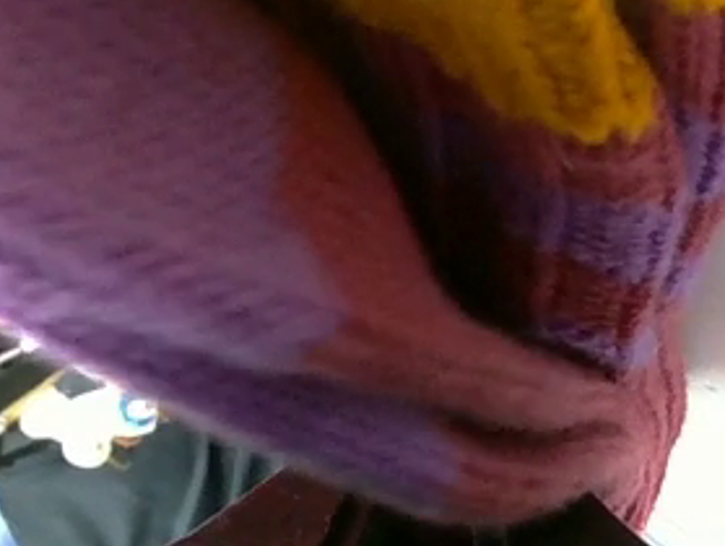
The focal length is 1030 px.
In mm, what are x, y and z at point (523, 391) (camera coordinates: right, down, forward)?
(13, 9, 79)

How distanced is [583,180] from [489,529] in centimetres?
3.1

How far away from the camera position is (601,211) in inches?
3.06

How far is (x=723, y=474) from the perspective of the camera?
0.509 feet

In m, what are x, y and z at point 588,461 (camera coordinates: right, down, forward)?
(0.020, 0.016, 0.087)

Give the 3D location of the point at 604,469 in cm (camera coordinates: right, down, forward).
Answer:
(2.2, 1.8, 9.0)

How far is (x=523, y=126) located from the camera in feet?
0.245

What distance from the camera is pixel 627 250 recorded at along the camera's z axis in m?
0.080

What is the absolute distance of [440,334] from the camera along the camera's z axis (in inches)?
2.95

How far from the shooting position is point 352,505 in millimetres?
94

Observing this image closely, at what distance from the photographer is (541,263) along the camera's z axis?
0.084 meters

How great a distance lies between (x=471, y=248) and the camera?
0.086m

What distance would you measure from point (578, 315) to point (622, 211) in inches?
0.49

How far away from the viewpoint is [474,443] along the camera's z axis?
7.8 cm
